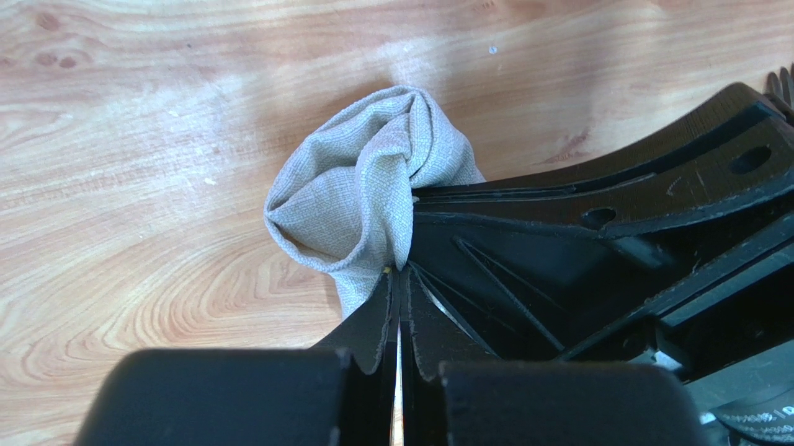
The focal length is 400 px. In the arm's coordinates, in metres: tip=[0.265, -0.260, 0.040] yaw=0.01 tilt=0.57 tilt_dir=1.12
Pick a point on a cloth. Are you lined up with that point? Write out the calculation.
Cloth: pixel (389, 149)
Where the gripper would land: (381, 244)
Offset right in the image ≈ -0.005 m
Offset up in the image ≈ 0.048 m
Image right, in the arm's axes = (cos(yaw), sin(yaw)) = (cos(0.01), sin(0.01)) = (1.000, 0.010)
Image up, in the arm's axes = (-sin(yaw), cos(yaw)) = (-0.010, 1.000)
Move = offset right × image right + offset up × image up = -0.005 × (1.000, 0.010) + 0.048 × (-0.010, 1.000) = (-0.005, 0.048) m
Goal = tip + move = (0.265, -0.260) + (-0.005, 0.048) = (0.260, -0.212) m
Distance to move = √((-0.005)² + 0.048²) = 0.048 m
Lined up (within 0.02 m)? 0.048 ≥ 0.02, so no
